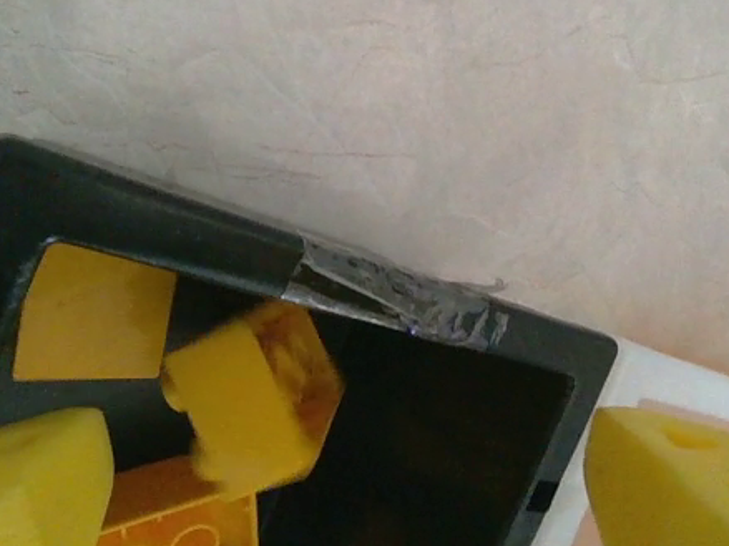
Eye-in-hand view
How far does the hand have to reach forward to get level with the yellow lego located at column 258, row 384? (Unit: centimeters) 4.2 centimeters
For alignment with the yellow lego located at column 258, row 384, would you move the gripper left or right? left
